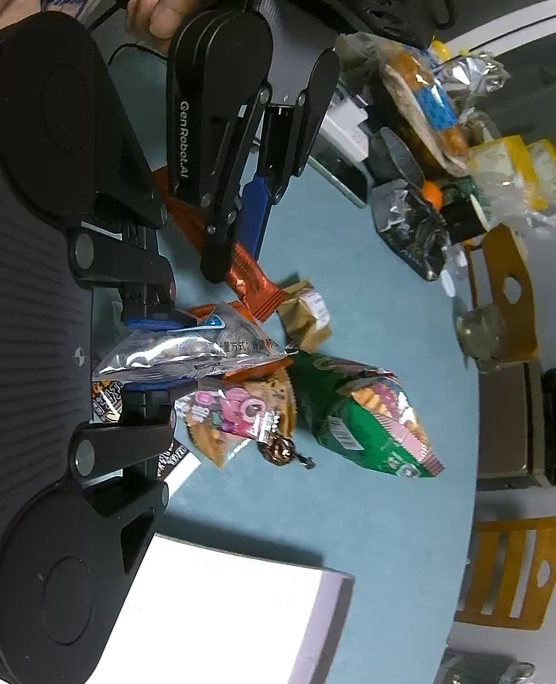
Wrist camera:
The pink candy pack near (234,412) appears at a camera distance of 21.5 cm.
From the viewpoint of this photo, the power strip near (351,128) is 46.8 cm away.
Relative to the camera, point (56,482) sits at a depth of 4.7 cm.
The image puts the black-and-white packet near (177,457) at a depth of 21.0 cm.
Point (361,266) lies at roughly 42.3 cm from the camera.
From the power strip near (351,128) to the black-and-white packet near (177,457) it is 51.8 cm.
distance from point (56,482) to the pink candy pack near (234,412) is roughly 17.0 cm
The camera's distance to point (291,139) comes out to 17.5 cm.
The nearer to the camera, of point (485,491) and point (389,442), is point (389,442).
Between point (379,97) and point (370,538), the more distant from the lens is point (379,97).
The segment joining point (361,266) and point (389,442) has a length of 25.6 cm.
